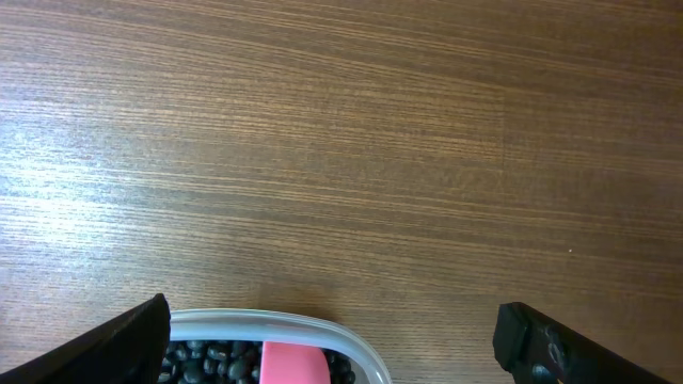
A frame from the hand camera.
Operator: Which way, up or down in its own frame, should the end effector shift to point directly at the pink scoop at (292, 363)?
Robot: Down
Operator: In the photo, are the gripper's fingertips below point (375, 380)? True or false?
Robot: False
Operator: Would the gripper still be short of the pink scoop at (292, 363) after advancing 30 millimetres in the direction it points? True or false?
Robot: True
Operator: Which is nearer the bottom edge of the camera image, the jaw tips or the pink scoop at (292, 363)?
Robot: The pink scoop at (292, 363)
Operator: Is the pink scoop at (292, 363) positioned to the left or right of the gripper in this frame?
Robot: Left
